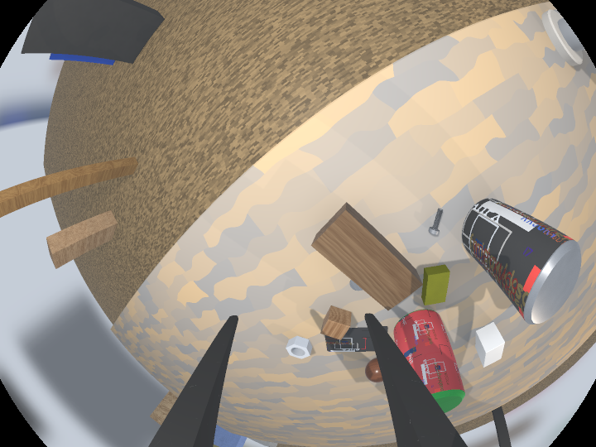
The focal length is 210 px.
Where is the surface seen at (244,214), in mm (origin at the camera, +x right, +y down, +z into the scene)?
(-60, -10, 229)

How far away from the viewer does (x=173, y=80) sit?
0.805m

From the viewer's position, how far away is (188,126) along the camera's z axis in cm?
87.1

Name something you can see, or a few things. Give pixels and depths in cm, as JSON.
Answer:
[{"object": "cube", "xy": [336, 323], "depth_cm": 21.4}, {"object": "nut", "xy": [300, 343], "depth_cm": 25.9}, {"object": "card", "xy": [352, 341], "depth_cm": 25.2}, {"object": "bolt", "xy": [435, 223], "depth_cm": 17.2}, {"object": "can", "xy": [430, 356], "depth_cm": 14.3}, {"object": "block", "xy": [367, 257], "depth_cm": 17.8}]

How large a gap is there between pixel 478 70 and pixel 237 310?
1.406 ft

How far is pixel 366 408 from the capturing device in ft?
1.045

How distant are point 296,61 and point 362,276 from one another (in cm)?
85.3

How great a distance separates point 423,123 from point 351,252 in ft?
0.454

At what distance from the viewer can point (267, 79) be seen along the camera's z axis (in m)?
0.719

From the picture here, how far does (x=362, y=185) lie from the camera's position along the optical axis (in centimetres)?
18.7

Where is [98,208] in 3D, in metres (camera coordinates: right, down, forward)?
(-1.917, -0.147, 1.361)

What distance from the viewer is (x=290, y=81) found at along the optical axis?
0.702 metres

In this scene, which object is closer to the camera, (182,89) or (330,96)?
(330,96)

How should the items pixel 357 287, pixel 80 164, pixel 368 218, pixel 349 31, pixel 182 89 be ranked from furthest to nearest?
pixel 80 164
pixel 182 89
pixel 349 31
pixel 357 287
pixel 368 218

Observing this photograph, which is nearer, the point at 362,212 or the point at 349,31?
the point at 362,212

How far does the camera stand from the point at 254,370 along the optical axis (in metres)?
0.343

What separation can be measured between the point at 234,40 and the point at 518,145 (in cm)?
108.4

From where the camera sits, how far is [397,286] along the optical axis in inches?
7.05
